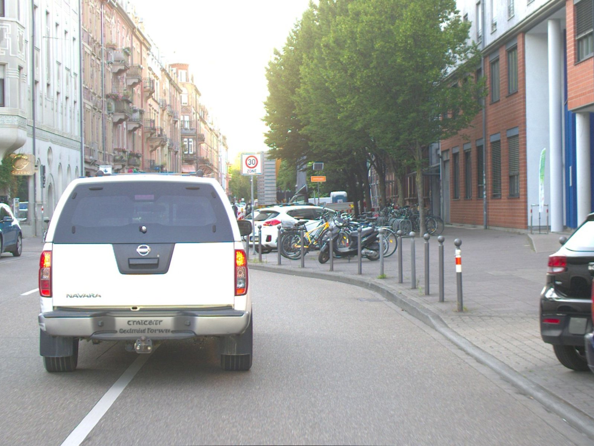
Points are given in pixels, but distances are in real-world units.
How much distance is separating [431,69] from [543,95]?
4.79 metres

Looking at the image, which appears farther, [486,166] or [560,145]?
[486,166]

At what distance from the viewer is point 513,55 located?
48.6 m

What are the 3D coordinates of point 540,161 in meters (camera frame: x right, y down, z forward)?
(8.52, -2.14, 44.65)

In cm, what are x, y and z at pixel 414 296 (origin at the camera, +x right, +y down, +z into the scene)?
(183, 115, 1993)

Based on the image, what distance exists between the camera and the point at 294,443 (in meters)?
8.08

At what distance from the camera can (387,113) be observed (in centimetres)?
4490

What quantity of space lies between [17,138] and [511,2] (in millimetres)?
20460

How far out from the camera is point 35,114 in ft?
174

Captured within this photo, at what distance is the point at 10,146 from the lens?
5197 centimetres

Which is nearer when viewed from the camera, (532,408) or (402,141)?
(532,408)

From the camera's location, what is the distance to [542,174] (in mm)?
44624

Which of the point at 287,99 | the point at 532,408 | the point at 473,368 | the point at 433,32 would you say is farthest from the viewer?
the point at 287,99

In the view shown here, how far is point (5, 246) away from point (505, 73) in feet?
84.1

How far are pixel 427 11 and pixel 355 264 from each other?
56.6 ft

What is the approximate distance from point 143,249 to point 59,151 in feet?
178

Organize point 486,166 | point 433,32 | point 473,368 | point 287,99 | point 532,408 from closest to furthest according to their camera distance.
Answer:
point 532,408 → point 473,368 → point 433,32 → point 486,166 → point 287,99

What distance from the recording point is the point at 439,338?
580 inches

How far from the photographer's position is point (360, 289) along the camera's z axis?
2343cm

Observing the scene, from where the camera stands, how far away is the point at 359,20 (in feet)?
149

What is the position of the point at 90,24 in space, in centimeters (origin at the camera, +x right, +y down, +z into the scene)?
(-1210, -1149, 7407)

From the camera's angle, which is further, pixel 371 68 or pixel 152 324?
pixel 371 68

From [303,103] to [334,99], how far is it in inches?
590
